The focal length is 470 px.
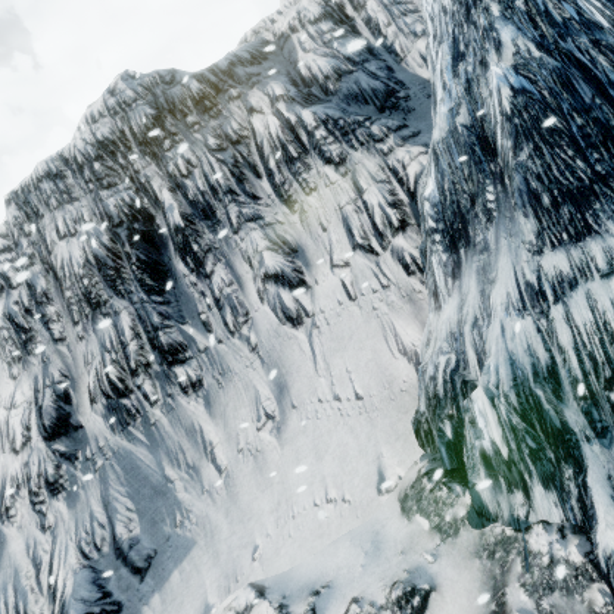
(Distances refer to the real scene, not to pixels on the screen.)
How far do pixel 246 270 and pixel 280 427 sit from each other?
222cm

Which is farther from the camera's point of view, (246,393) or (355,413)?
(246,393)

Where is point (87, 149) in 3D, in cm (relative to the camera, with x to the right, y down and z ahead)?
(-335, -246, 739)

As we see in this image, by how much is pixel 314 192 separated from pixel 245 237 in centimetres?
118

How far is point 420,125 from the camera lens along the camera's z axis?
6596mm

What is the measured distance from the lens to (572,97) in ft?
11.9

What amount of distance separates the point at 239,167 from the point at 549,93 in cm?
454

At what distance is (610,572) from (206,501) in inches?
163

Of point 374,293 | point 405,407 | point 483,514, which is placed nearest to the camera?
point 483,514

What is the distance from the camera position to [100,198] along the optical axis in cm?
723

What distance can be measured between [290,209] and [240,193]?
31.4 inches

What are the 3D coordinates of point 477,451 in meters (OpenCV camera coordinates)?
(1.23, 1.02, 3.38)

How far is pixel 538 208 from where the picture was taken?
3585 mm

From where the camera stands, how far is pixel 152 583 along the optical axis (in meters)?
5.24

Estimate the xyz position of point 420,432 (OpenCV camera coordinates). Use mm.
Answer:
(1103, 1182, 4571)

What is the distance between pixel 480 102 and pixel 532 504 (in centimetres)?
356

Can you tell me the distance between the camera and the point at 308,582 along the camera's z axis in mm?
4268

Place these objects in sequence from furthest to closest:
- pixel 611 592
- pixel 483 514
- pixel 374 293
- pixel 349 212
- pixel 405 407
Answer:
pixel 349 212 > pixel 374 293 > pixel 405 407 > pixel 483 514 > pixel 611 592

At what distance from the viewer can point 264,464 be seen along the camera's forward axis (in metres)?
5.49

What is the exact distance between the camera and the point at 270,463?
546 cm

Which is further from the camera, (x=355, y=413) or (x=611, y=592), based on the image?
(x=355, y=413)

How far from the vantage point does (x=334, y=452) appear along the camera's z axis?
5087 mm

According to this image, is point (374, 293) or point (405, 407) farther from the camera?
point (374, 293)
